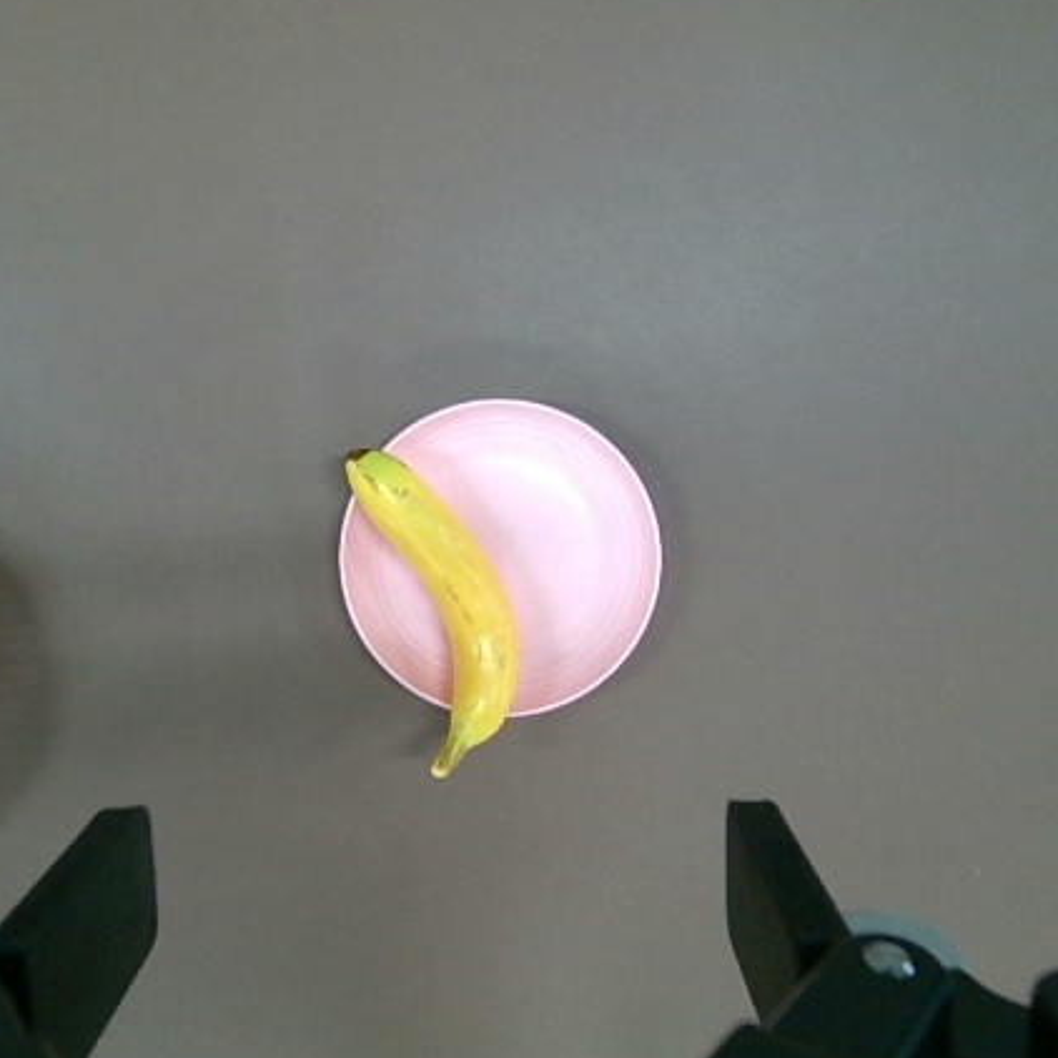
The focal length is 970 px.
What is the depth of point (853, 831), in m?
0.627
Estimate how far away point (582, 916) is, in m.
0.635
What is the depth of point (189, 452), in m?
0.616
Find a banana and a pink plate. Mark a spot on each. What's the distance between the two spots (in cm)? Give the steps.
Banana: pixel (394, 500), depth ≈ 56.1 cm
Pink plate: pixel (540, 487), depth ≈ 60.8 cm
Difference in the image plane ≈ 8.6 cm
Depth difference = 60.8 - 56.1 = 4.7 cm
Straight-line distance = sqrt(difference in the image plane^2 + depth difference^2) = sqrt(8.6^2 + 4.7^2) = 9.8 cm
